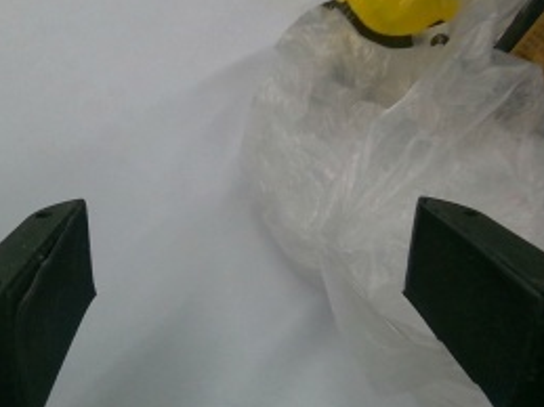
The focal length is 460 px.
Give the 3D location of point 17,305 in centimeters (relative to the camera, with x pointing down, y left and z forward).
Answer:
(1.5, 3.7, 6.2)

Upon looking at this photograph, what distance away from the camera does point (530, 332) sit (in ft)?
0.246

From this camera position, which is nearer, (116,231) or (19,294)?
(19,294)

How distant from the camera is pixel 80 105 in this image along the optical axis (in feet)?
0.689

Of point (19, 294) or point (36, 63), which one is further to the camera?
point (36, 63)

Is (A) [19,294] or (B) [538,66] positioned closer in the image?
(A) [19,294]

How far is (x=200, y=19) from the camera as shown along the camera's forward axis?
28.6 centimetres

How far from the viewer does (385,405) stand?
0.162 metres

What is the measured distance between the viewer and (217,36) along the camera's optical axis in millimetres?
278

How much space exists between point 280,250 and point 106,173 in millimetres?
82

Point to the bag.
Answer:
[412, 143]

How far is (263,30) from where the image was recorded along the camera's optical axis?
296 mm

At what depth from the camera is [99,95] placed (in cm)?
21.9

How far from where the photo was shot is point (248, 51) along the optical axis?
277 mm

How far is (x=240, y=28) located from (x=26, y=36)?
131 millimetres

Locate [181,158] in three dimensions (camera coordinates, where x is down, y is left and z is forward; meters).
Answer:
(-0.021, 0.042, 0.207)

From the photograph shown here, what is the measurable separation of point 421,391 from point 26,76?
0.223m

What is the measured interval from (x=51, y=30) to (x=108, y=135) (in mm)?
91
